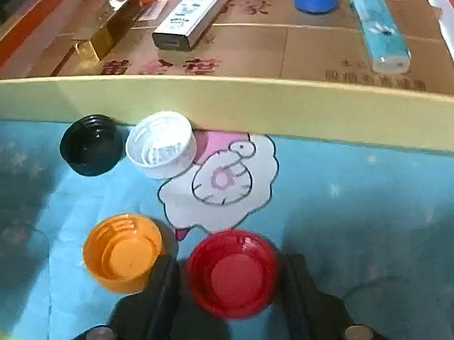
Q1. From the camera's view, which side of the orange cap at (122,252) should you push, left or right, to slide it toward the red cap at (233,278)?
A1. left

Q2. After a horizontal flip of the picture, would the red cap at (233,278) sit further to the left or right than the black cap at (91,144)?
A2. left

